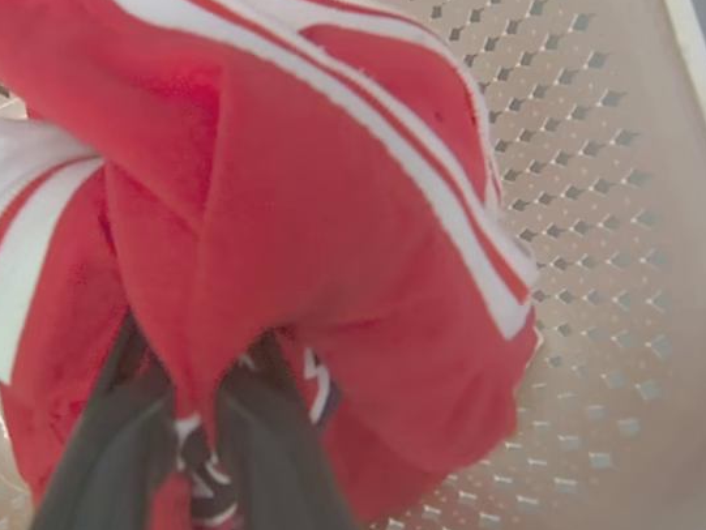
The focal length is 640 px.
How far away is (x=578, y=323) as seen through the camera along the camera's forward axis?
250 mm

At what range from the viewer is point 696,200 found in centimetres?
19.8

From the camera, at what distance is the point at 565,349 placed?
257 millimetres

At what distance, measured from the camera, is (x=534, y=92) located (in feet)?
0.806

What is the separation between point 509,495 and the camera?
0.219 m

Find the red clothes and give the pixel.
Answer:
(291, 196)

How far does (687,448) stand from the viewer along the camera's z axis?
193 millimetres

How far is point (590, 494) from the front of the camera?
203 mm

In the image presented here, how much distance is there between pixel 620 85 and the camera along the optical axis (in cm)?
21.0
